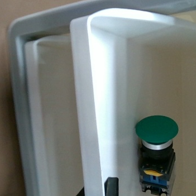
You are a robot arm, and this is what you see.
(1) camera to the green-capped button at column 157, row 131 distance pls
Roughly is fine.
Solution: Roughly 8 inches
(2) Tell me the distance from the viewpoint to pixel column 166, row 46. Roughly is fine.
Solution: Roughly 8 inches
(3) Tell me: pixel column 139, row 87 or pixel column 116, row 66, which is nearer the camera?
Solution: Pixel column 116, row 66
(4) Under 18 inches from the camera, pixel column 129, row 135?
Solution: Yes
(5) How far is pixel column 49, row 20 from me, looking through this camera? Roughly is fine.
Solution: Roughly 6 inches
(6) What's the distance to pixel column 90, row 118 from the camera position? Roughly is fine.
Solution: Roughly 5 inches
